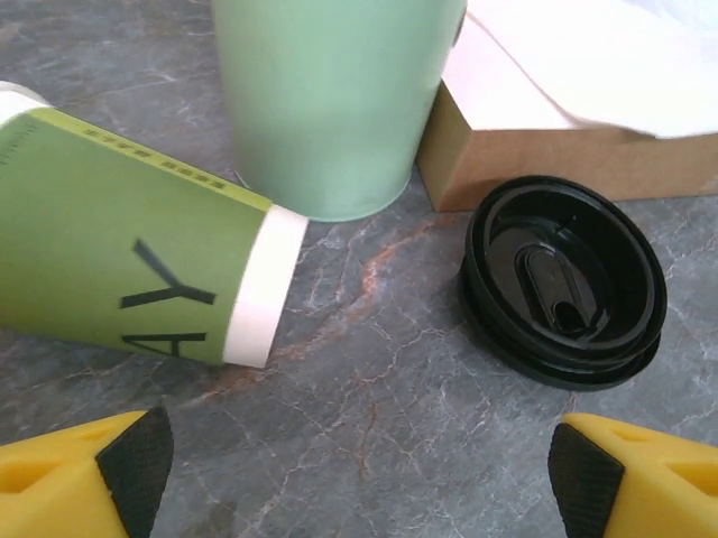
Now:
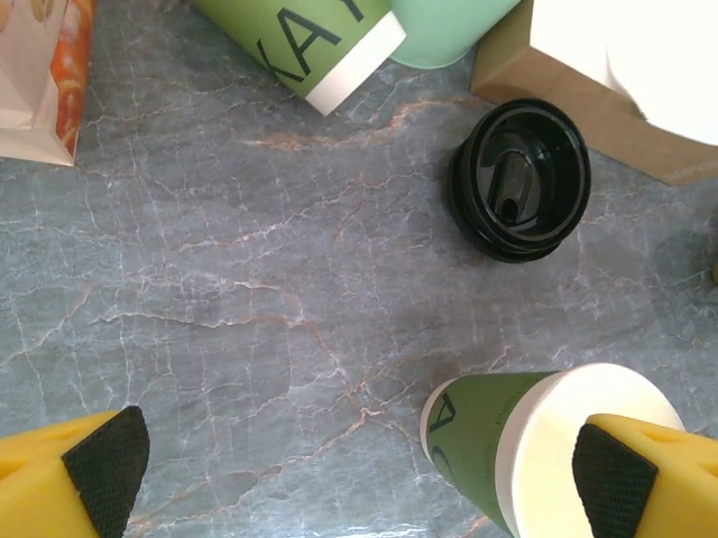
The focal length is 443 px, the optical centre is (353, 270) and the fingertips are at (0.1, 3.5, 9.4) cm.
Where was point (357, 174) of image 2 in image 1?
[351, 371]
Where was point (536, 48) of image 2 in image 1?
[483, 130]
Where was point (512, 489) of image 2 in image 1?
out of view
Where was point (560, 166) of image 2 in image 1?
[590, 235]
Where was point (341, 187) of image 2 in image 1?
[338, 400]
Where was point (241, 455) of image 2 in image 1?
out of view
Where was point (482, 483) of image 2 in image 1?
out of view
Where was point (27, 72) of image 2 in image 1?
out of view
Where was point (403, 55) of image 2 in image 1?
[342, 212]
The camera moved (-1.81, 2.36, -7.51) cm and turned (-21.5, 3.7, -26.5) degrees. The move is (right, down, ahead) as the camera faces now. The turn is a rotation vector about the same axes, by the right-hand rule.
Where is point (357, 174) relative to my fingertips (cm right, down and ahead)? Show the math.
Match in image 1: (351, 371)
Lens distortion: small
With the camera's turn undone = (351, 371) rotated by (21.5, -3.7, 26.5) degrees = (317, 190)
Parallax in x = 317 - 357 = -40 px
Pixels from centre = 317 - 353 = -36 px
Depth = (focal length * move right - pixels from centre * move ahead) / parallax = (443 * (-1.81) - (-36) * (-7.51)) / (-40) = (-801.83 - 270.36) / (-40) = -1072.19 / (-40) = 26.8 cm
Right of the camera = (x - centre x) * depth / focal length = (357 - 353) * 26.8 / 443 = 0.2 cm
Down from the camera = (y - centre y) * depth / focal length = (174 - 270) * 26.8 / 443 = -5.8 cm
Offset = (right, down, depth) - fingertips = (0.2, -5.8, 26.8) - (0.1, 3.5, 9.4) = (0.1, -9.3, 17.4) cm
Between the fingers? no
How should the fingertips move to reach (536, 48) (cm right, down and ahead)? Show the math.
Match in image 1: (483, 130)
Lens distortion: small
With the camera's turn undone = (483, 130) rotated by (21.5, -3.7, 26.5) degrees = (572, 11)
Parallax in y = 11 - 48 = -37 px
Pixels from centre = 11 - 270 = -259 px
Depth = (focal length * move down - pixels from centre * move ahead) / parallax = (443 * 2.36 - (-259) * (-7.51)) / (-37) = (1045.48 - 1945.09) / (-37) = -899.61 / (-37) = 24.3 cm
Right of the camera ≈ 10.2 cm
Down from the camera ≈ -12.3 cm
Offset = (right, down, depth) - fingertips = (10.2, -12.3, 24.3) - (0.1, 3.5, 9.4) = (10.1, -15.8, 14.9) cm
Between the fingers? no
